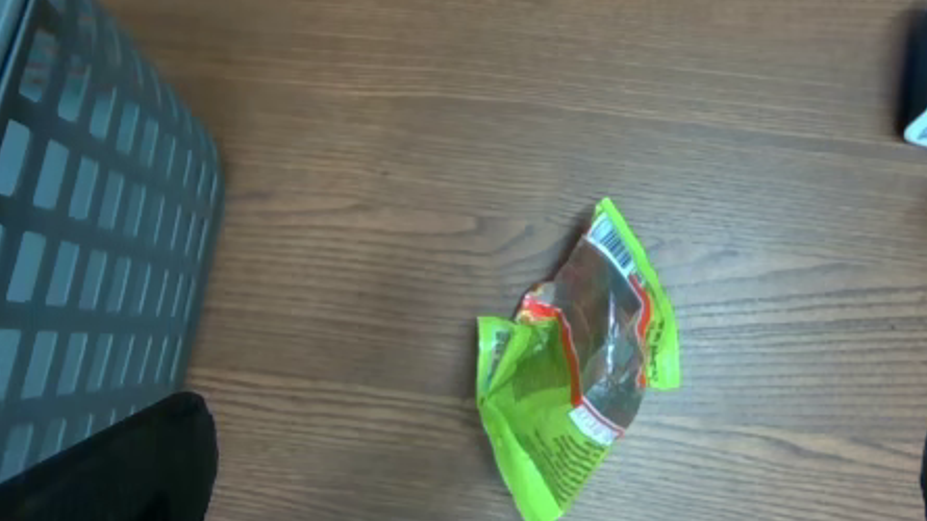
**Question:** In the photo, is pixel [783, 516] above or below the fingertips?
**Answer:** Pixel [783, 516] appears below the fingertips in the photo.

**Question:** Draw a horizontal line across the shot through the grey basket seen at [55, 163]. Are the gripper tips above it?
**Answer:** No.

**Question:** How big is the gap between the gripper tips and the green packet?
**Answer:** 12.4 in in a straight line.

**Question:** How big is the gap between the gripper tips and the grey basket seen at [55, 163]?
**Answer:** 10.9 in in a straight line.

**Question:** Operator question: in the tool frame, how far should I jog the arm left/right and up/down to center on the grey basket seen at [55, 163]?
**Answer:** Move the gripper 8.2 in to the left and 1.5 in down.

